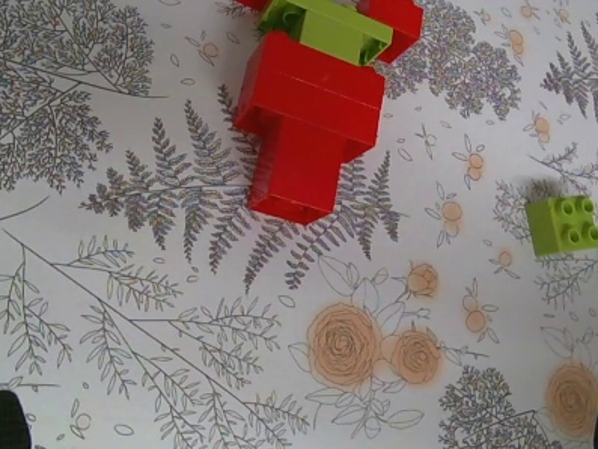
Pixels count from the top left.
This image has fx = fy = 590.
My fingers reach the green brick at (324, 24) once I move 1.0 cm right, 2.4 cm up and 22.4 cm forward.
